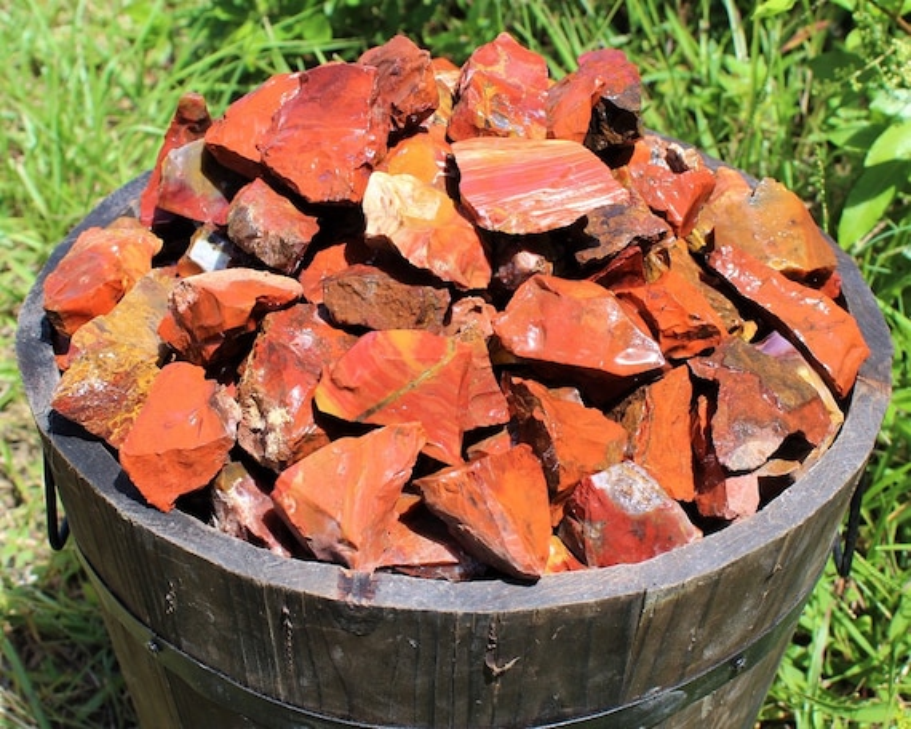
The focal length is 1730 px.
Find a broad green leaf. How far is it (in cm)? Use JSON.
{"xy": [871, 199], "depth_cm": 97.4}
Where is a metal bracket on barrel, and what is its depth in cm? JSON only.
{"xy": [51, 512], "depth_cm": 77.4}
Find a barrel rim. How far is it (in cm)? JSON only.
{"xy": [496, 589], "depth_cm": 63.6}
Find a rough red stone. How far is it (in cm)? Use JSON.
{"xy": [115, 362], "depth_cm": 69.7}
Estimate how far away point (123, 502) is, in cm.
66.8
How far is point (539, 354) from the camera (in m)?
0.683
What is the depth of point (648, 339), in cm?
69.4
